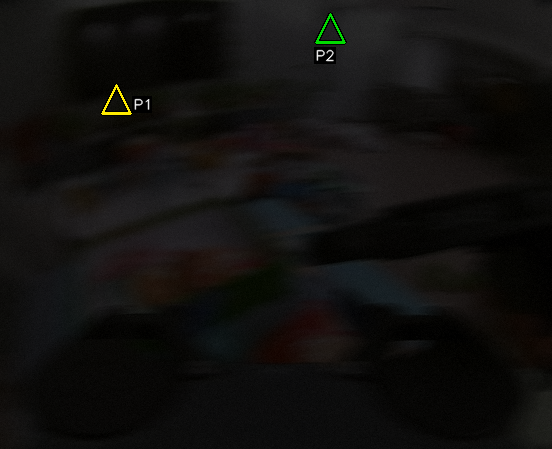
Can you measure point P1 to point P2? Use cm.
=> 329
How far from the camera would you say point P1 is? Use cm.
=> 180
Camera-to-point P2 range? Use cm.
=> 308
